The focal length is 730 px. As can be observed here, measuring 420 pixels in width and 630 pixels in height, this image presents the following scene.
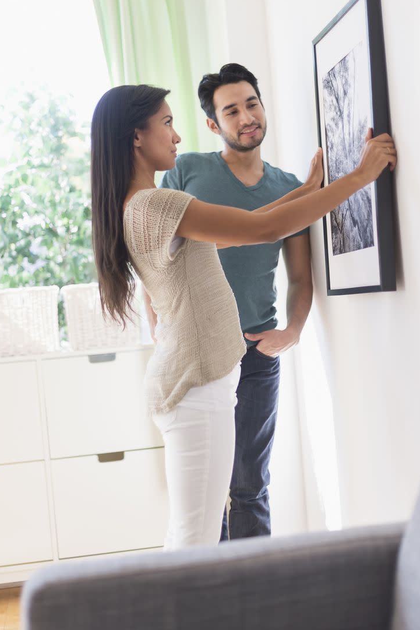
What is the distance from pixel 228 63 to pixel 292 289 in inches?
34.0

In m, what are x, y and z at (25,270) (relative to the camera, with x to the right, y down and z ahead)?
(-0.76, -0.18, 3.02)

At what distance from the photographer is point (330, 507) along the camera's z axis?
2.22m

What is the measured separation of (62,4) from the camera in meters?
2.99

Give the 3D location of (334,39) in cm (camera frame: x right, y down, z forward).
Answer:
(29, -63, 169)

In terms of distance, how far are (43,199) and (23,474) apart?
1121mm

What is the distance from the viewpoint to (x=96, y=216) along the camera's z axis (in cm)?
161

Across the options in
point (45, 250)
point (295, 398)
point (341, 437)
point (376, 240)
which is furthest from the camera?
point (45, 250)

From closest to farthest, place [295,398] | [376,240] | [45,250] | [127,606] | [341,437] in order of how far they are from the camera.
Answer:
[127,606] < [376,240] < [341,437] < [295,398] < [45,250]

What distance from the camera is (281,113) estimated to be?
239 cm

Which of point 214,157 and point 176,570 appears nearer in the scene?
point 176,570

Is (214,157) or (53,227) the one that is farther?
(53,227)

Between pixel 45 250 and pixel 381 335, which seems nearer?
pixel 381 335

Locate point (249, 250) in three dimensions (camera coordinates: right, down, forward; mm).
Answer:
(113, -184, 2071)

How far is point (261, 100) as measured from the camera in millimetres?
2406

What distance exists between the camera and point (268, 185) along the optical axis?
83.1 inches

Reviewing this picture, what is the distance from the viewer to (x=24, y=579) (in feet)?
9.04

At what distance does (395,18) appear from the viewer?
4.55 ft

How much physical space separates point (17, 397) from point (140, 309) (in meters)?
0.58

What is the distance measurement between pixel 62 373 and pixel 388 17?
5.78 ft

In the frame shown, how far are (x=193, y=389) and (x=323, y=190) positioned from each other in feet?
1.65

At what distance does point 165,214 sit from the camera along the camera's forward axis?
4.86ft

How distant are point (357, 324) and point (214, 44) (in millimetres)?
1502
